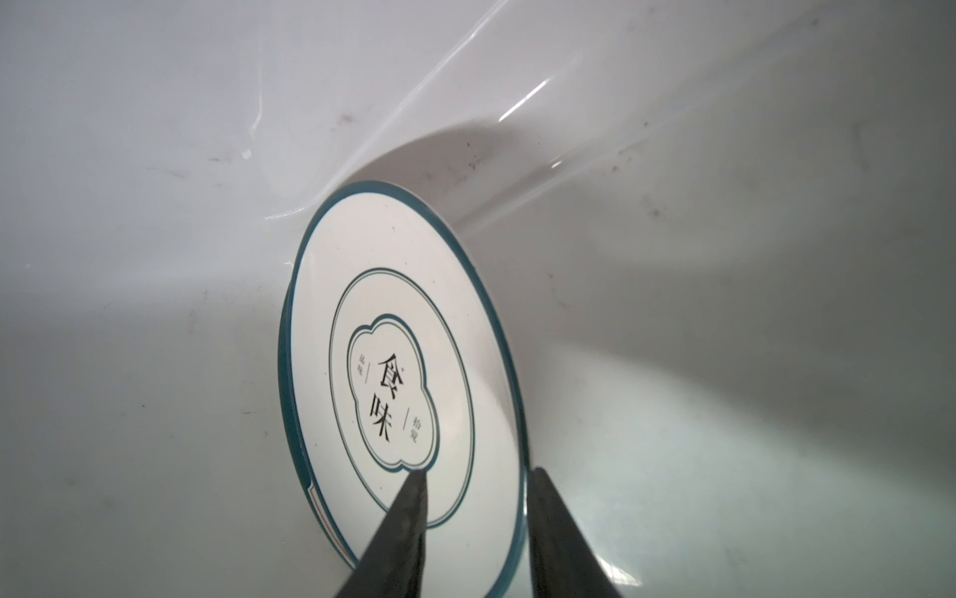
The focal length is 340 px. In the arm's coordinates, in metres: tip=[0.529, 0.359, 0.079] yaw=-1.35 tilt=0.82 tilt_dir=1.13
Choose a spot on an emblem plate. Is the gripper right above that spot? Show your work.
Emblem plate: pixel (394, 363)
Where the gripper would land: (556, 427)
Error right in the image ~ -0.062 m
Error up in the image ~ 0.022 m
Image right, in the arm's axes = (cos(yaw), sin(yaw)) = (cos(-1.35), sin(-1.35)) = (0.219, -0.976)
Image up, in the arm's axes = (-sin(yaw), cos(yaw)) = (0.976, 0.219)
Move = error right * image right + error up * image up = -0.062 * (0.219, -0.976) + 0.022 * (0.976, 0.219) = (0.008, 0.065) m
Goal = tip + move = (0.529, 0.359) + (0.008, 0.065) = (0.537, 0.424) m
Distance to move = sqrt(0.008**2 + 0.065**2) = 0.065 m
Lined up (within 0.02 m)? 0.065 >= 0.02, so no
